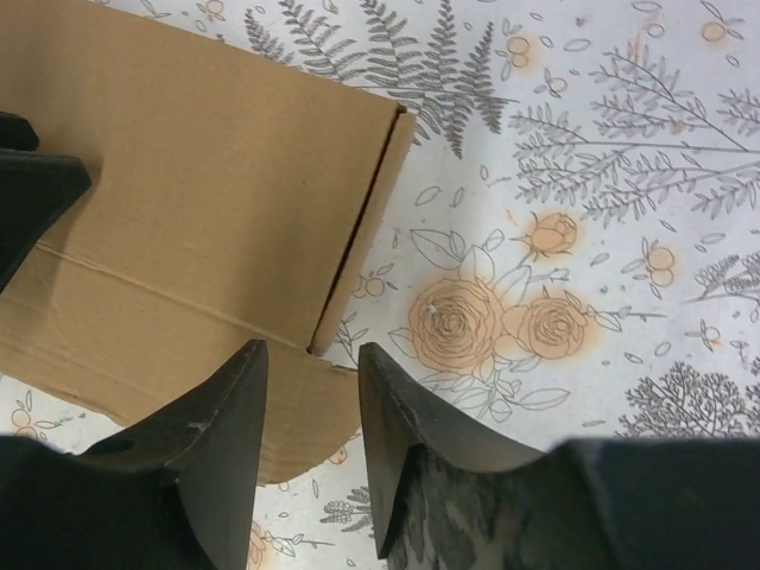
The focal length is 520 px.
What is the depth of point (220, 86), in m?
0.183
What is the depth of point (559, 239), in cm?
21.9
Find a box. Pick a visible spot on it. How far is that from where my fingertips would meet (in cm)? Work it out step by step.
Where the fingertips would meet: pixel (312, 354), depth ≈ 14.9 cm
Box: pixel (200, 258), depth ≈ 18.2 cm
Forward = object depth − fingertip depth = 18.2 − 14.9 = 3.3 cm
Right of the fingertips ≈ -4.0 cm
Down from the fingertips ≈ -3.0 cm
Straight-line distance = √(forward² + right² + down²) = √(3.3² + (-4.0)² + (-3.0)²) = 6.0 cm
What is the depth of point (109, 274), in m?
0.186
